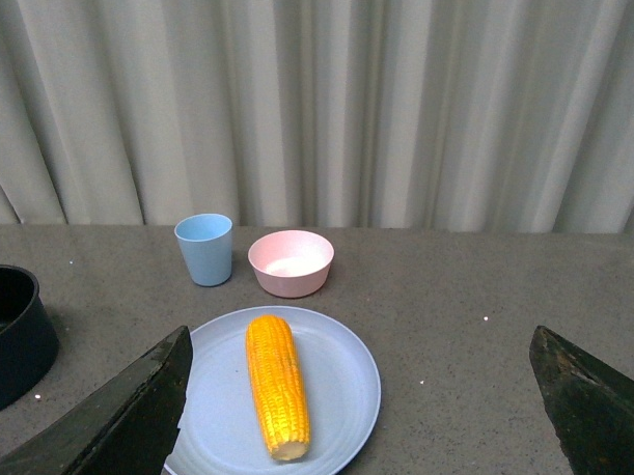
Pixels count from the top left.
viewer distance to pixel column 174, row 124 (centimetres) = 64.1
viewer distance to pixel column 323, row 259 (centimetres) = 59.4
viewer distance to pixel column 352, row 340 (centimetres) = 45.1
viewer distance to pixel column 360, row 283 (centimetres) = 58.9
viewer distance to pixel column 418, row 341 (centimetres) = 48.4
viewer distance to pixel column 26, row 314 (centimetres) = 41.2
